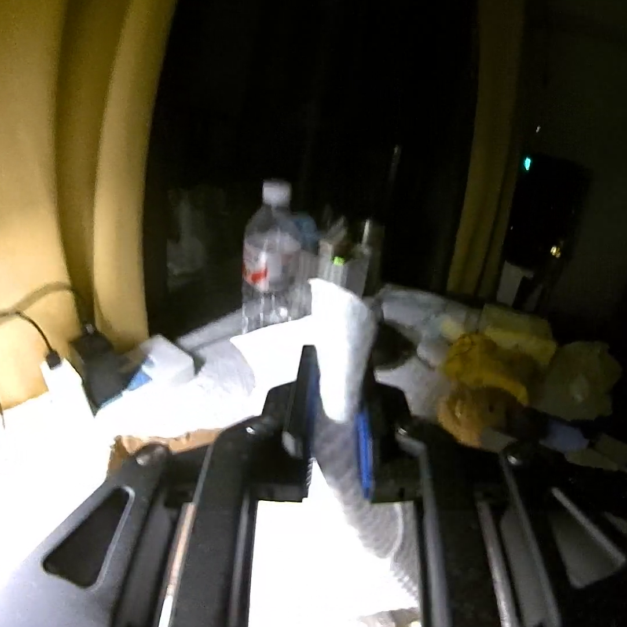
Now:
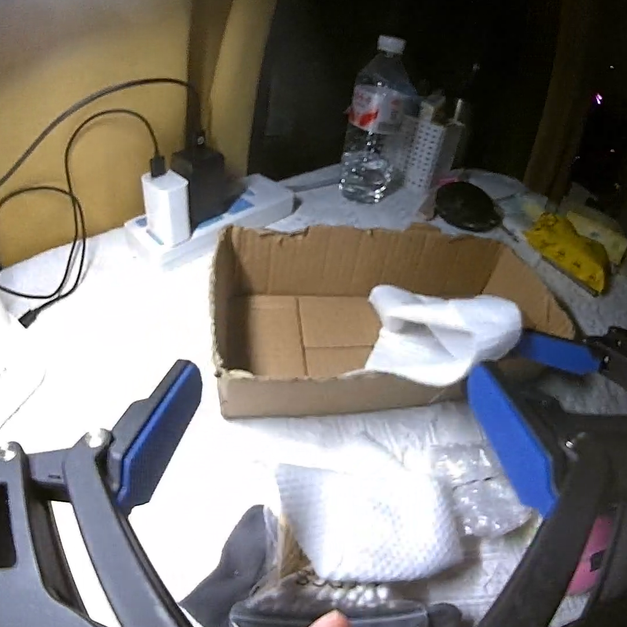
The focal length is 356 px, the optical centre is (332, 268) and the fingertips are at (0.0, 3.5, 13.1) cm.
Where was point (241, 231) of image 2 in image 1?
[129, 439]
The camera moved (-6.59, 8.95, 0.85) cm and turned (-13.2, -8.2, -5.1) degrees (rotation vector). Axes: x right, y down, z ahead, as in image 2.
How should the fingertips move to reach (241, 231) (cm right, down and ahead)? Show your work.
In image 1: (129, 439)
Lens distortion: too large to triangulate
Depth by eye ≈ 25.4 cm
Right of the camera ≈ -6.7 cm
Down from the camera ≈ -2.7 cm
Offset = (right, down, depth) - fingertips = (-6.7, -2.7, 25.4) - (0.0, 3.5, 13.1) = (-6.7, -6.2, 12.3) cm
Between the fingers? no
